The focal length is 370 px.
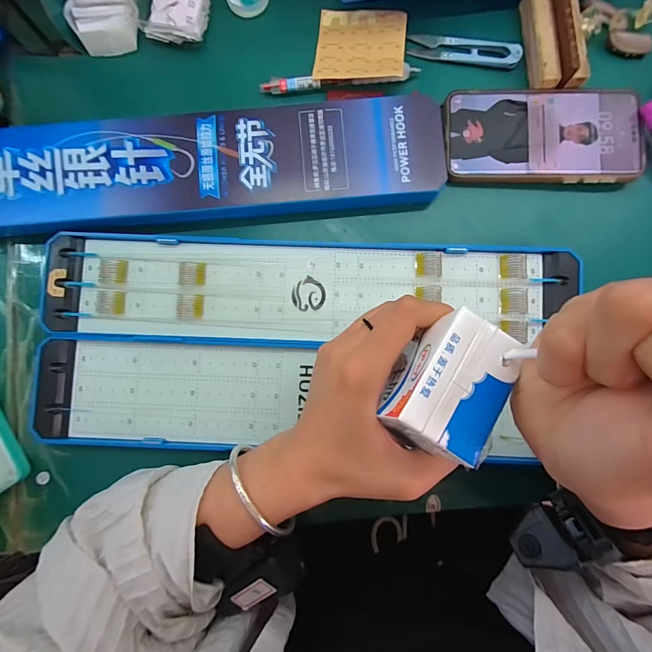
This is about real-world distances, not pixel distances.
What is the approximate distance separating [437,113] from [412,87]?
0.05 m

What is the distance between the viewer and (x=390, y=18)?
34.0cm

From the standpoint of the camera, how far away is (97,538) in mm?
251

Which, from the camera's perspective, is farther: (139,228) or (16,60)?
(16,60)

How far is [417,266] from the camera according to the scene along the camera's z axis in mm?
312

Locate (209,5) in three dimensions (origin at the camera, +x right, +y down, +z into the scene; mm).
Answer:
(-109, -300, 343)

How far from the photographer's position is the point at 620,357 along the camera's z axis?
0.378ft

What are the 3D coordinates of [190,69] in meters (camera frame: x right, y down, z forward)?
(-0.134, -0.254, 0.364)

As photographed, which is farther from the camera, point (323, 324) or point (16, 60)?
point (16, 60)

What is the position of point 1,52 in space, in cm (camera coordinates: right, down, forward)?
(-29.9, -25.3, 33.9)

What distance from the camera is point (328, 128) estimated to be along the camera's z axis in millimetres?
309

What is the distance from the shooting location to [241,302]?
1.038 ft

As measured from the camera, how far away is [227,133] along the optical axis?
0.31 meters

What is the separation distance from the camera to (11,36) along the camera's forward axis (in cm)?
33.5

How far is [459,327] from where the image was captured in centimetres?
17.2

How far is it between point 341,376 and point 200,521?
13.5cm

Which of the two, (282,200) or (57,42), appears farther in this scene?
(57,42)

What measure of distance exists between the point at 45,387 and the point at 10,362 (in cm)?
4.2

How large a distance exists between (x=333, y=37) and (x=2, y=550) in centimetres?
53.5

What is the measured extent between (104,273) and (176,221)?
79 mm

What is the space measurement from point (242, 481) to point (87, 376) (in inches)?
7.02
